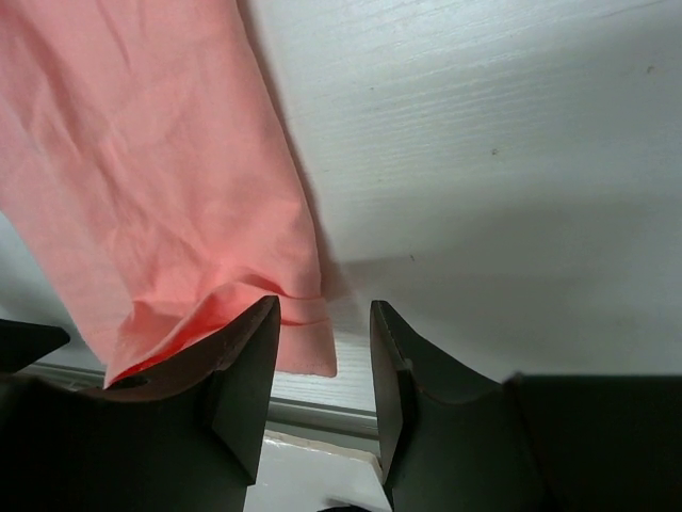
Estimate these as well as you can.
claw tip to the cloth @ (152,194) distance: 0.101 m.
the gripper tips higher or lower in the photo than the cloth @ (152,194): Lower.
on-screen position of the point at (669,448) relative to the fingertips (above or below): Below.
